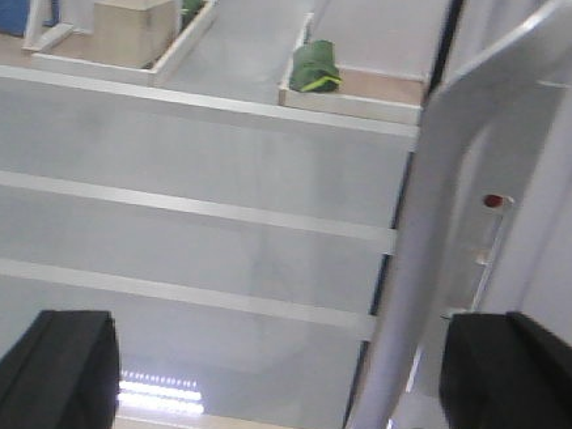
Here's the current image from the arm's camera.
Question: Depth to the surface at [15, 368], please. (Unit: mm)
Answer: 96 millimetres

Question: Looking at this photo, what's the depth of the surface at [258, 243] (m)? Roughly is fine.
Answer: 0.37 metres

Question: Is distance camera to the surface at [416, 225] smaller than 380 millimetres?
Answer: yes

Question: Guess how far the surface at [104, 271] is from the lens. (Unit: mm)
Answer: 392 millimetres

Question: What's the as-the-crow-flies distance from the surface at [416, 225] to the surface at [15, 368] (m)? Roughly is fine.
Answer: 0.22 metres

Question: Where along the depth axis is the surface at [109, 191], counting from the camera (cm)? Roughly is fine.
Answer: 36 centimetres

